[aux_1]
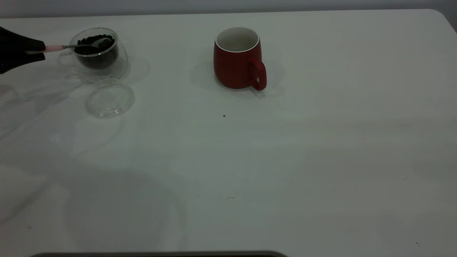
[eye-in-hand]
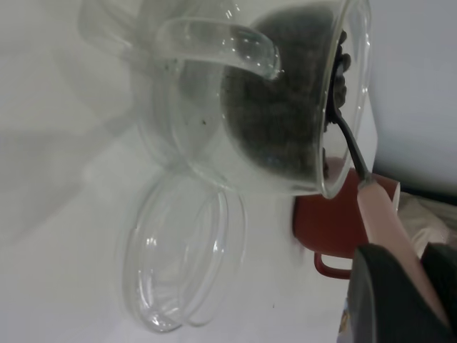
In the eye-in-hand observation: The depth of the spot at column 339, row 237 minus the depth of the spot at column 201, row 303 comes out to 12 cm.
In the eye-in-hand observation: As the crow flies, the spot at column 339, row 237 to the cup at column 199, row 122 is 23 cm.
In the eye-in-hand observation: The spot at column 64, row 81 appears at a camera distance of 15 cm.
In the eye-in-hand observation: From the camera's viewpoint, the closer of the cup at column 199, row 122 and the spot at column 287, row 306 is the cup at column 199, row 122.
